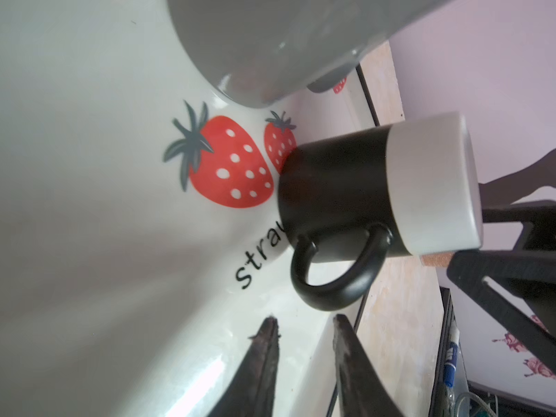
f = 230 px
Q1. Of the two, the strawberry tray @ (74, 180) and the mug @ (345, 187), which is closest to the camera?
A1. the strawberry tray

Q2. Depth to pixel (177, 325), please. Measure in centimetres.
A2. 10.7 cm

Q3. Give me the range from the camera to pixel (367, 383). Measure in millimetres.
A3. 63 mm

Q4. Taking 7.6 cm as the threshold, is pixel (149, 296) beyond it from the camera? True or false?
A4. true

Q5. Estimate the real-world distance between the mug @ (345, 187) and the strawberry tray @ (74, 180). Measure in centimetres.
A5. 11.1 cm

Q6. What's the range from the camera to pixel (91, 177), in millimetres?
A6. 90 mm

